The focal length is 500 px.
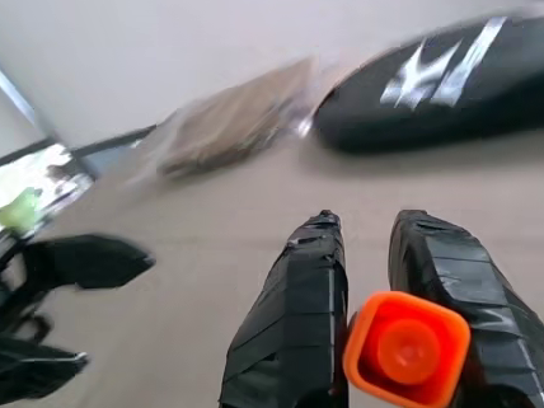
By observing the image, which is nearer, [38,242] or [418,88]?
[38,242]

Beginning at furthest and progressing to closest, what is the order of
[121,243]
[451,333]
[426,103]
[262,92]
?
1. [262,92]
2. [426,103]
3. [121,243]
4. [451,333]

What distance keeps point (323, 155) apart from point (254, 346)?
0.44 meters

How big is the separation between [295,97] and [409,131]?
204 mm

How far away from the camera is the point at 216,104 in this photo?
2.227ft

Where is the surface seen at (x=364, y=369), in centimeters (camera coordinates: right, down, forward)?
(1.1, 2.0, 6.2)

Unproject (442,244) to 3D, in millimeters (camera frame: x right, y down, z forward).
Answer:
(26, 6, 75)

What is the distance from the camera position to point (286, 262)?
0.08 metres

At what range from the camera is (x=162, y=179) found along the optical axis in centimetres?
68.9

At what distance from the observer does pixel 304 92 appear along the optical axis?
0.60m

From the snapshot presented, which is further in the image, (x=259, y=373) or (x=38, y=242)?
(x=38, y=242)

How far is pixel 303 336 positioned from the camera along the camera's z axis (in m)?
0.06

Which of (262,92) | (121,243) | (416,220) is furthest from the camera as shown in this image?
(262,92)

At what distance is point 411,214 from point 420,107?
347 mm

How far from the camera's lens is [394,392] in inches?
2.44

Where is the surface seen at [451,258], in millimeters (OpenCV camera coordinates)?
(26, 8, 71)

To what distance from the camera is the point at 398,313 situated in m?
0.06

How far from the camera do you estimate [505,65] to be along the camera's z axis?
367 mm

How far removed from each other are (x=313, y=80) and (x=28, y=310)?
453mm

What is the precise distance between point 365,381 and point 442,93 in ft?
1.26

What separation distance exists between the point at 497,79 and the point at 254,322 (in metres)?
0.36

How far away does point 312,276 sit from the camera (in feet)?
0.24

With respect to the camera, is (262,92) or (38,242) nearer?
(38,242)
